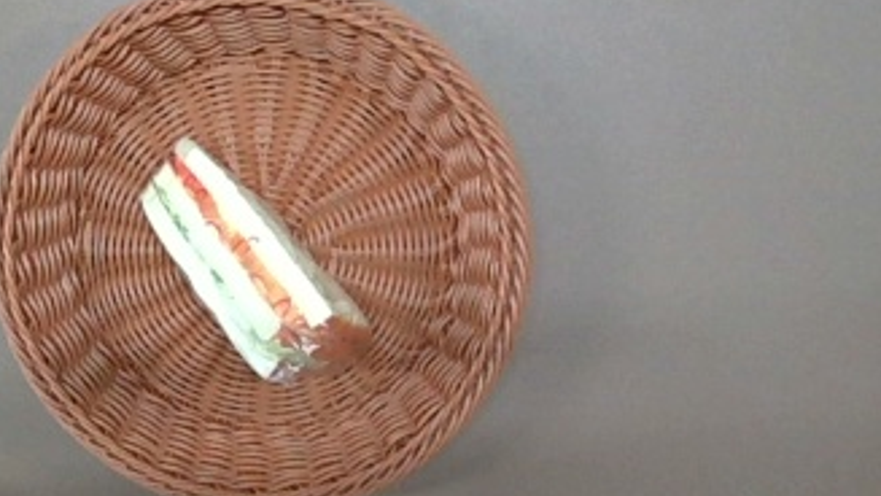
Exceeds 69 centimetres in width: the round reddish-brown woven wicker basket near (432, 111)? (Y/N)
N
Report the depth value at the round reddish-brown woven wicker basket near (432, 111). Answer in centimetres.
57.0 centimetres
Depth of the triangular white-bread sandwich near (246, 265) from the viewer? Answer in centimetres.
52.2 centimetres
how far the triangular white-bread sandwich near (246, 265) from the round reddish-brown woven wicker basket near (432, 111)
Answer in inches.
5.5 inches
